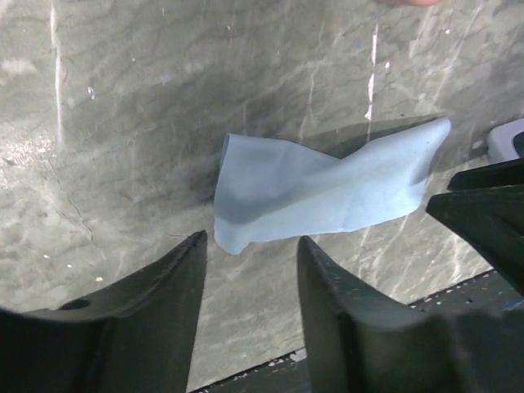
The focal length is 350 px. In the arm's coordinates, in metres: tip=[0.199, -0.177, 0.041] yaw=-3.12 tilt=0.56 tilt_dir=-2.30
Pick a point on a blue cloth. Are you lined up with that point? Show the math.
Blue cloth: pixel (294, 191)
Where the gripper would land: (235, 215)
Offset right in the image ~ 0.030 m
Offset up in the image ~ 0.007 m
Image right, in the arm's axes = (cos(yaw), sin(yaw)) = (cos(-3.12), sin(-3.12)) = (-1.000, -0.022)
Image up, in the arm's axes = (-sin(yaw), cos(yaw)) = (0.022, -1.000)
Move = offset right * image right + offset up * image up = 0.030 * (-1.000, -0.022) + 0.007 * (0.022, -1.000) = (-0.030, -0.008) m
New position = tip + move = (0.199, -0.177) + (-0.030, -0.008) = (0.169, -0.185) m
Length of the move = sqrt((-0.030)**2 + (-0.008)**2) = 0.031 m
Lined up (within 0.02 m)? 0.031 >= 0.02, so no
